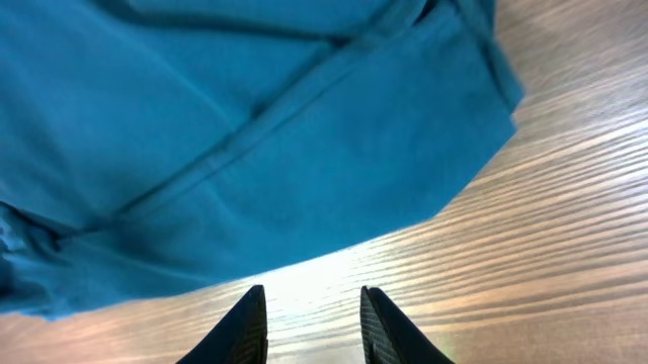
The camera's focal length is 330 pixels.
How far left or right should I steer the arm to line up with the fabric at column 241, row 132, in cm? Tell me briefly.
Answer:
Close to 6.6 cm to the left.
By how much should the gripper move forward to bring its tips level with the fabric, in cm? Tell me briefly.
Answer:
18.8 cm or so.
